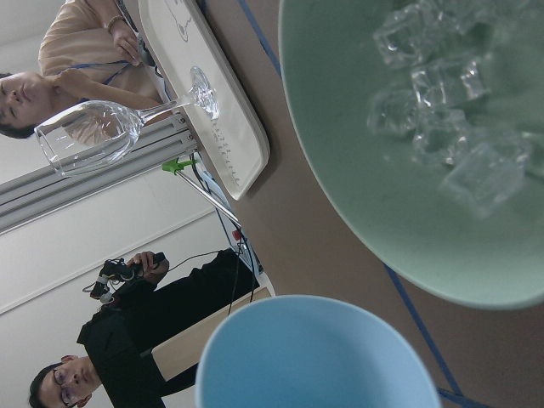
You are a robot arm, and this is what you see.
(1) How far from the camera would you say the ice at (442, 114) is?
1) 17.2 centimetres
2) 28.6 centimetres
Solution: 1
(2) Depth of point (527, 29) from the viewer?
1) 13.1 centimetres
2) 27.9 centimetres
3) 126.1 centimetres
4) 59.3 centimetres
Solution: 1
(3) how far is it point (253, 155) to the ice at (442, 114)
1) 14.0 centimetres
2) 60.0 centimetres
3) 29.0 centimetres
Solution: 3
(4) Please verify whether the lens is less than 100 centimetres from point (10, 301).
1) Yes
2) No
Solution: 2
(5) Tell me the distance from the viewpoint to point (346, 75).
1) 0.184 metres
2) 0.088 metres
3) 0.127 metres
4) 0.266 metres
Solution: 1
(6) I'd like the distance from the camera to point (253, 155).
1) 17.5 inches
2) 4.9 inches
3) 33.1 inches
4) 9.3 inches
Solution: 1
